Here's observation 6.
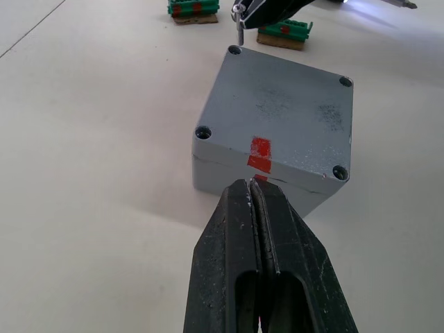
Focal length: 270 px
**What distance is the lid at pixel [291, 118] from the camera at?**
Roughly 135 mm

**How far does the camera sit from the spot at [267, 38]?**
Roughly 246 mm

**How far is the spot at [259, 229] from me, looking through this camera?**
Roughly 69 mm

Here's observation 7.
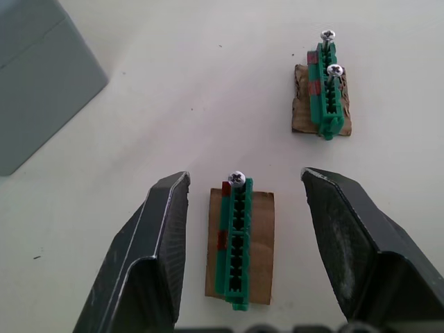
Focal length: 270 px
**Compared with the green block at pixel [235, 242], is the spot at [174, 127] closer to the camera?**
No

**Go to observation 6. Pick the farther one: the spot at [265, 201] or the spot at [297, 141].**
The spot at [297, 141]

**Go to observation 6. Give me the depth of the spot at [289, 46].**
Roughly 248 mm

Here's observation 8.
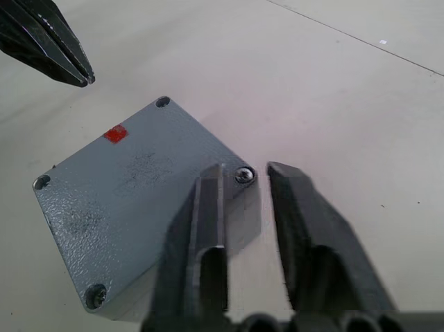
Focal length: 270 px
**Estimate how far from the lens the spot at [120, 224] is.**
Roughly 106 mm

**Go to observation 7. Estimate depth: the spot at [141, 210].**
Roughly 69 mm

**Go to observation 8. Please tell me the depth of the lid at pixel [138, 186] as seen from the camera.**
Roughly 114 mm

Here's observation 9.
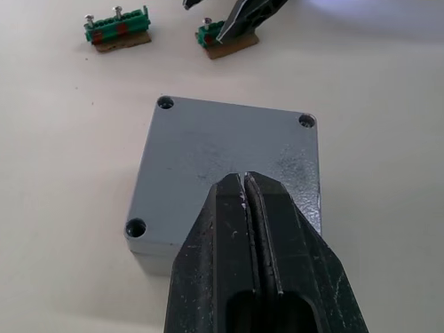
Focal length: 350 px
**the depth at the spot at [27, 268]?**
Roughly 168 mm

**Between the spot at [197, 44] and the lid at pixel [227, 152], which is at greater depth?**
The spot at [197, 44]

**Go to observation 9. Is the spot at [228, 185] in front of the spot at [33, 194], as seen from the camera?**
Yes

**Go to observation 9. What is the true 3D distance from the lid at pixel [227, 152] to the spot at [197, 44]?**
Roughly 140 mm

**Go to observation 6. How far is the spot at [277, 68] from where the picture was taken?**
Roughly 152 mm

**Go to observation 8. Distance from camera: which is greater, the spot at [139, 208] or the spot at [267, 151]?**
The spot at [267, 151]

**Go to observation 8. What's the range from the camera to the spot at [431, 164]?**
Roughly 151 mm

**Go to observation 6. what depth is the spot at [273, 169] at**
Roughly 126 mm

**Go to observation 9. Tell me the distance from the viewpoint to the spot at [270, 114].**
Roughly 166 mm

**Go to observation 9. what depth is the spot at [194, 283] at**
Roughly 61 mm

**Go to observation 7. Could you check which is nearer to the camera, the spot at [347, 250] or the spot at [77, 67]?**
The spot at [347, 250]

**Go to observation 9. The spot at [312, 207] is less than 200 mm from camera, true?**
Yes

